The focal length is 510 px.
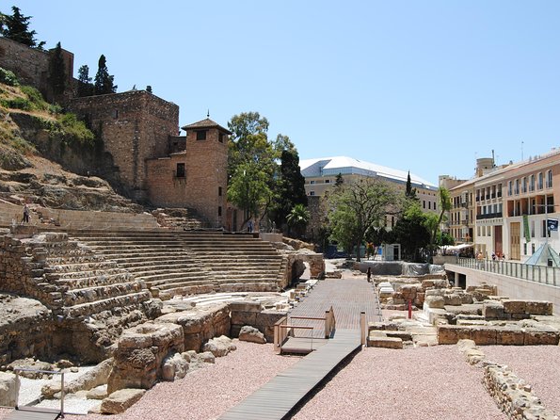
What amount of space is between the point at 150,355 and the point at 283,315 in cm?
540

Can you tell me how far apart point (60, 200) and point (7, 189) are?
266 cm

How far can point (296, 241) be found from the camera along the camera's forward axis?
38.2 m

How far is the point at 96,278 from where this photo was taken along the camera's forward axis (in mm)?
15222

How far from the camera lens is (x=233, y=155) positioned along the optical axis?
43.1 m

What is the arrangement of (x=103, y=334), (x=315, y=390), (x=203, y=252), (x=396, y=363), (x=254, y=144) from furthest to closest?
(x=254, y=144) > (x=203, y=252) > (x=103, y=334) > (x=396, y=363) > (x=315, y=390)

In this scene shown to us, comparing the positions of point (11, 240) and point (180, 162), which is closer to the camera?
point (11, 240)

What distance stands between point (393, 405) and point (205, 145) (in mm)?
29197

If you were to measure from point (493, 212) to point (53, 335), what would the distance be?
3804cm

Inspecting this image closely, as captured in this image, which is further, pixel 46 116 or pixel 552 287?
pixel 46 116

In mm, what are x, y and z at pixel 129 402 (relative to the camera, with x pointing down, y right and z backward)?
(3220, -2521, -8453)

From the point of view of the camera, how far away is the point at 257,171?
3833cm

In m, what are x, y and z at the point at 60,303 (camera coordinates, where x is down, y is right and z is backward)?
(2.49, -5.83, -13.40)

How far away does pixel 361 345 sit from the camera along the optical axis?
1249 centimetres

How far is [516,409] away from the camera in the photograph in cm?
697

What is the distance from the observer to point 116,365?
31.7 feet

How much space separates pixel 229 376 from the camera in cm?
1042

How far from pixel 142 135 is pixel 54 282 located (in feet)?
80.0

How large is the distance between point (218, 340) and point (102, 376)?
3.30 metres

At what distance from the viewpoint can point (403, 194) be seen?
4385 centimetres

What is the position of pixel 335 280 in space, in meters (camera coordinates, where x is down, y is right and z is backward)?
(3.88, 3.07, -28.06)

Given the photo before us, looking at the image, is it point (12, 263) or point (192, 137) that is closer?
point (12, 263)

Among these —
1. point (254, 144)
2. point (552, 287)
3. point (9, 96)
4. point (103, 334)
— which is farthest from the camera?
point (254, 144)
